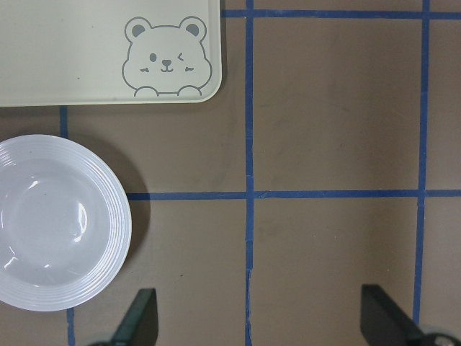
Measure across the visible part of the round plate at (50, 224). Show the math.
Physical span ≈ 22.1 cm
Opposite edges: (66, 139), (66, 308)
Span in pixels = 308 - 139 = 169 px
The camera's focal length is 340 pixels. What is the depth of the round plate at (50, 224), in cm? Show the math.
Depth = focal length * physical span / span in pixels = 340 * 22.1 / 169 = 44.5 cm
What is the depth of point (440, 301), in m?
0.485
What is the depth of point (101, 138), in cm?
44.7
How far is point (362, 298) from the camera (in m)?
0.143
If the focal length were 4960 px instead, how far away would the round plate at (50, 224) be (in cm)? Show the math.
Depth = focal length * physical span / span in pixels = 4960 * 22.1 / 169 = 648.6 cm
